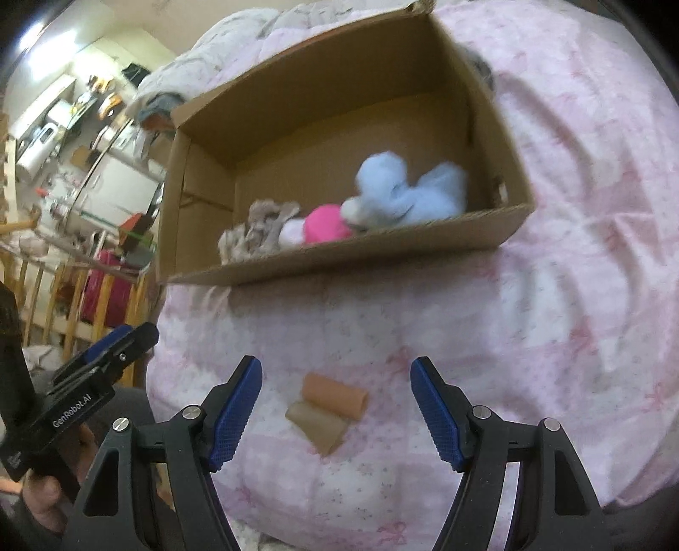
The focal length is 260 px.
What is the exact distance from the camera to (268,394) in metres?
0.21

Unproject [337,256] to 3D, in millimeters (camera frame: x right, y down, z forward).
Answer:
(0, -23, 158)

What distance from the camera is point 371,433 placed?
16.3 centimetres

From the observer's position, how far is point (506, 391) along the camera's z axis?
124mm

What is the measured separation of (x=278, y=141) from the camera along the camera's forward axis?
269mm

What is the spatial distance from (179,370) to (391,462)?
0.26 metres

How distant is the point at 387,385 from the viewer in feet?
0.55

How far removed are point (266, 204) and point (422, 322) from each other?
0.19 metres

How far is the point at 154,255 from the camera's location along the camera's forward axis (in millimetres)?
1424

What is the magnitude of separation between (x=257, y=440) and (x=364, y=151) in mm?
278

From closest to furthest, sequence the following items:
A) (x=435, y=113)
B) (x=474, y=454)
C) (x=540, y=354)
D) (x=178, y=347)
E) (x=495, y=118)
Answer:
(x=474, y=454) → (x=495, y=118) → (x=540, y=354) → (x=435, y=113) → (x=178, y=347)

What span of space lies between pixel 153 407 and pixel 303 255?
0.31m

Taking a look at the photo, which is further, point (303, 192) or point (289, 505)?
point (303, 192)

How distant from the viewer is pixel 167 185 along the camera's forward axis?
20.4 cm

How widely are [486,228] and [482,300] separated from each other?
5.3 cm

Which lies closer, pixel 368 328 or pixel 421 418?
pixel 421 418

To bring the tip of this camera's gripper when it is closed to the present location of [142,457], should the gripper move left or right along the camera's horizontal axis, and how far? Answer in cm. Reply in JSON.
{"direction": "left", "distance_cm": 6.5}

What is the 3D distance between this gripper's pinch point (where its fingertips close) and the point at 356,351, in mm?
58

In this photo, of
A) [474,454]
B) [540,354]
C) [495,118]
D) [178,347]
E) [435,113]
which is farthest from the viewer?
[178,347]

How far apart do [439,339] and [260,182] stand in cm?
25.3

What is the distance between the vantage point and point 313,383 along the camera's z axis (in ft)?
0.61

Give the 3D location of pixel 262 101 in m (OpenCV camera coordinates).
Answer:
(-0.074, -0.193, 0.201)

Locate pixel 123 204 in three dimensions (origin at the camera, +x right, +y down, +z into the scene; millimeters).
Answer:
(-2033, -854, 1753)

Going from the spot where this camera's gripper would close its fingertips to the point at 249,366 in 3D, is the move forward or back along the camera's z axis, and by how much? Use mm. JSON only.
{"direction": "back", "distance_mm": 28}

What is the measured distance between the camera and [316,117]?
0.24 metres

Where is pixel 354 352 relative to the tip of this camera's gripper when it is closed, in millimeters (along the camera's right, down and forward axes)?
(11, 6, 57)

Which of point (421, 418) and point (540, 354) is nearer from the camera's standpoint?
point (540, 354)
